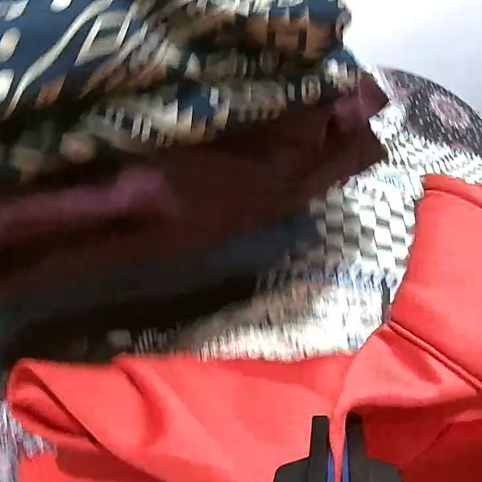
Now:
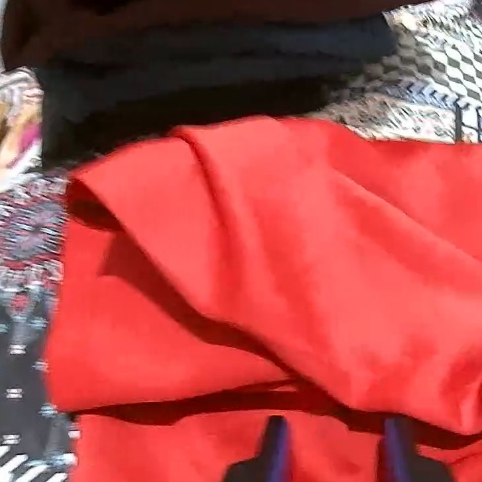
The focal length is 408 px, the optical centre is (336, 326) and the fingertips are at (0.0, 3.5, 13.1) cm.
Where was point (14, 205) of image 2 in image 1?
out of view
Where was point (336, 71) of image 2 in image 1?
[260, 262]
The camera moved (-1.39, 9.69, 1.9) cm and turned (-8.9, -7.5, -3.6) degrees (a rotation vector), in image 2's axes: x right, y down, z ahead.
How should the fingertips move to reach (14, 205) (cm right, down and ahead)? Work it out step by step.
In image 1: out of view, so can't triangulate
Estimated depth ≈ 18.2 cm
Right of the camera ≈ -19.6 cm
Down from the camera ≈ -7.4 cm
From the fingertips = (right, down, depth) - fingertips = (-19.6, -7.4, 18.2) - (0.0, 3.5, 13.1) = (-19.6, -10.9, 5.1) cm
Between the fingers? no
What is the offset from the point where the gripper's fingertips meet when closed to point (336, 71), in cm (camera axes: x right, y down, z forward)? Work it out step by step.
In image 1: (260, 262)
Lens distortion: too large to triangulate
Estimated depth ≈ 24.1 cm
Right of the camera ≈ -0.1 cm
Down from the camera ≈ -17.5 cm
From the fingertips = (right, down, depth) - fingertips = (-0.1, -17.5, 24.1) - (0.0, 3.5, 13.1) = (-0.1, -21.0, 11.0) cm
Between the fingers? no
